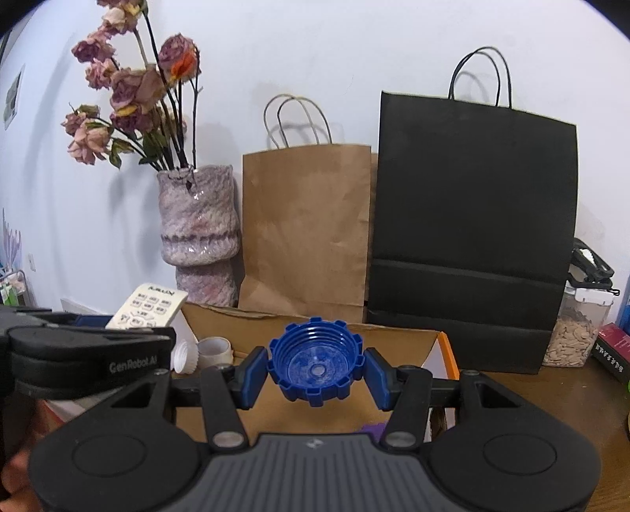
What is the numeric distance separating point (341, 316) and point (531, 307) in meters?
0.254

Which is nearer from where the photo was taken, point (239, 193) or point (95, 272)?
point (239, 193)

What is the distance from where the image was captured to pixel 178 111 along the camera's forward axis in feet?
1.005

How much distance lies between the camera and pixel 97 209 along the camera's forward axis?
622 mm

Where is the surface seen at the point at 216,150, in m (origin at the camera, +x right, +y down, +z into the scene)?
(-0.179, -0.240, 0.464)

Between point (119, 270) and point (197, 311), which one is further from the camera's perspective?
point (119, 270)

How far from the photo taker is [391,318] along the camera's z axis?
0.347 m

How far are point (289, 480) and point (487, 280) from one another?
32.6cm

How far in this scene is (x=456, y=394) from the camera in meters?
0.086

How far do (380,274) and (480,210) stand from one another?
14.0 centimetres

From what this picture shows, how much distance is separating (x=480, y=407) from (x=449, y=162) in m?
0.288

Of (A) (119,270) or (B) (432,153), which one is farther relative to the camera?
(A) (119,270)

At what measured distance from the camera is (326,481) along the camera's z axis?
4.4 centimetres

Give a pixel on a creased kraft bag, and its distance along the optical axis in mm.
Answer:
(303,225), 393 mm

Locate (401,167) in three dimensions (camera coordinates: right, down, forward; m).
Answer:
(0.094, -0.129, 0.296)

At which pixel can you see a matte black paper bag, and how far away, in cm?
(473, 221), 28.6 cm

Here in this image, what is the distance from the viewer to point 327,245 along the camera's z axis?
15.16 inches

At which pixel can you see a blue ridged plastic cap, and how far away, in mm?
[315, 360], 144 mm

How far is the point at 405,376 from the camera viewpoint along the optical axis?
0.314 ft

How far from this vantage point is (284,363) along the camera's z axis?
140mm
